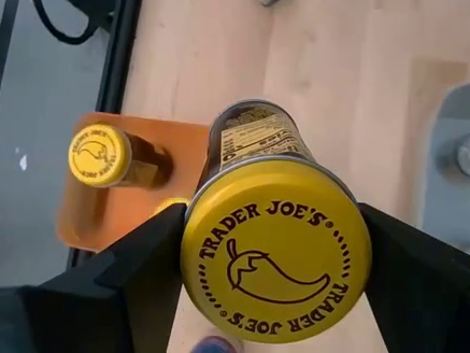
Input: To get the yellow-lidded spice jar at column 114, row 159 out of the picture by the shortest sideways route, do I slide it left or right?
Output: Left
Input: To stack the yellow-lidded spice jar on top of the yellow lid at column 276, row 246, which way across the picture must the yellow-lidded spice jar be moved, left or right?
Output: Right
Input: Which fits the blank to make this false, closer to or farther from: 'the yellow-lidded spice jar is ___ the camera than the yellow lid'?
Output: Closer to
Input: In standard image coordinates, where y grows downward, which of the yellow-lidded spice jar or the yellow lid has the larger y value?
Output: The yellow lid
